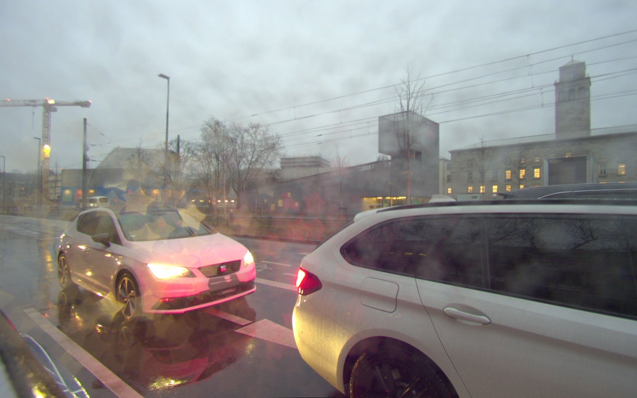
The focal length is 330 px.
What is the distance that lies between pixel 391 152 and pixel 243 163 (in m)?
39.1

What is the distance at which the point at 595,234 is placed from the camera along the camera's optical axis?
1.55 metres

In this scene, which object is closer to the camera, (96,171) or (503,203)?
(503,203)

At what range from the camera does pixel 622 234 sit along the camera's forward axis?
1.53 meters

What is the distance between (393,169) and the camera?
144 ft

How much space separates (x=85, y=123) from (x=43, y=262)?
31.5 meters

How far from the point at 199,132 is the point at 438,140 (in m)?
53.0

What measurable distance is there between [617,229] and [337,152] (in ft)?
80.5

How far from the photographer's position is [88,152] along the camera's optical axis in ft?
110

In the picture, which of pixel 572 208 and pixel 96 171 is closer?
pixel 572 208

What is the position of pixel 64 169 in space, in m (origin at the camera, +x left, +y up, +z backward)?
(27.39, 3.02, -36.48)

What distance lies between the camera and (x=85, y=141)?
1327 inches

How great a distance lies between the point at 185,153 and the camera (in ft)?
211

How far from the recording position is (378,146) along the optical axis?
45.3 meters

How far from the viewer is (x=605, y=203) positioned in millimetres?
1541

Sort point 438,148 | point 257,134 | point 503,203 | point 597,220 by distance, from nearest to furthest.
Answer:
point 597,220
point 503,203
point 438,148
point 257,134

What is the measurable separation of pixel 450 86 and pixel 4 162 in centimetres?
6958

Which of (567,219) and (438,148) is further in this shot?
(438,148)

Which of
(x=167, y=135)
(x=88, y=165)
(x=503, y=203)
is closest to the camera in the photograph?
(x=503, y=203)

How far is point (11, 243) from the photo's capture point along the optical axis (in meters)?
12.4

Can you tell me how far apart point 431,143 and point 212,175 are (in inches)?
1488

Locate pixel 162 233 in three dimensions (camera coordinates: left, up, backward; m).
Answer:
(2.73, -0.63, -5.96)

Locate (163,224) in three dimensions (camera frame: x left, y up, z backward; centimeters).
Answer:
(276, -46, -606)
